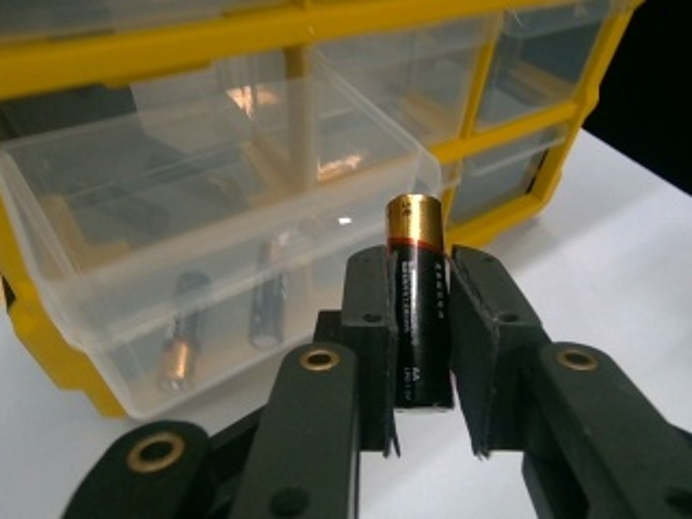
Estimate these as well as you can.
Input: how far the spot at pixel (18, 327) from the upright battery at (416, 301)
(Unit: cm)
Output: About 18.7 centimeters, straight-line.
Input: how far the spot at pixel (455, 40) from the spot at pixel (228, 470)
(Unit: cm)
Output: About 23.3 centimeters, straight-line.
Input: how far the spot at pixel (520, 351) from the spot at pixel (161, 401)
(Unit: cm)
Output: About 14.0 centimeters, straight-line.
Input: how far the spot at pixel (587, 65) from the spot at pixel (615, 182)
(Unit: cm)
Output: About 20.0 centimeters, straight-line.
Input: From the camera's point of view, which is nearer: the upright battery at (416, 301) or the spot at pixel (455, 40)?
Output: The nearer one is the upright battery at (416, 301).
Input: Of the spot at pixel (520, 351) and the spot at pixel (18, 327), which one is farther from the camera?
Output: I think the spot at pixel (18, 327).
